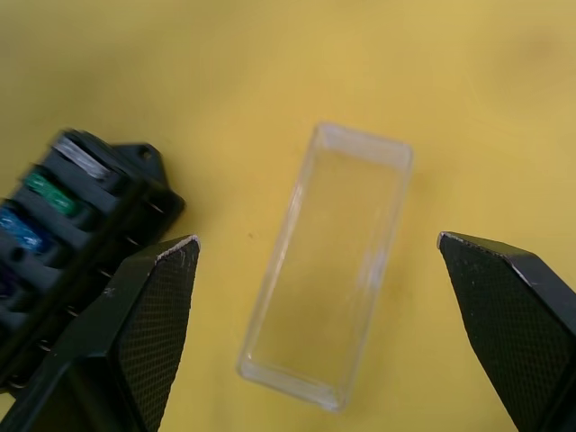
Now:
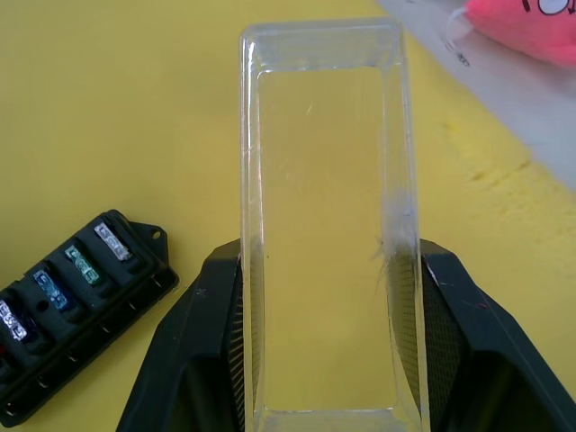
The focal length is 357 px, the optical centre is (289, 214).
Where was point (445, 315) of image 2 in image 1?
on the gripper
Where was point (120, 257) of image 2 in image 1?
moved
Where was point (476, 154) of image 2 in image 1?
out of view
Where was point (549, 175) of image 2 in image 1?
out of view
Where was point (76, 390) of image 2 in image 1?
hidden
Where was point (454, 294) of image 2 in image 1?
on the gripper
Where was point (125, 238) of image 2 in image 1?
moved
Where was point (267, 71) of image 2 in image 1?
moved
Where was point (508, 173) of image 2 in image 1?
out of view
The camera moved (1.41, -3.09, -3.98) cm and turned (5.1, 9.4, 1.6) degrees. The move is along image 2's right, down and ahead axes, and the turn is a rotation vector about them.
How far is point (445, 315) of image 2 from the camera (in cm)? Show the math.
Same point in image 1: it moves with the camera, so can't triangulate
Depth ≈ 6.5 cm
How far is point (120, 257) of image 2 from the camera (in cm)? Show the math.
Same point in image 1: it moved, so can't triangulate
Depth ≈ 15.5 cm
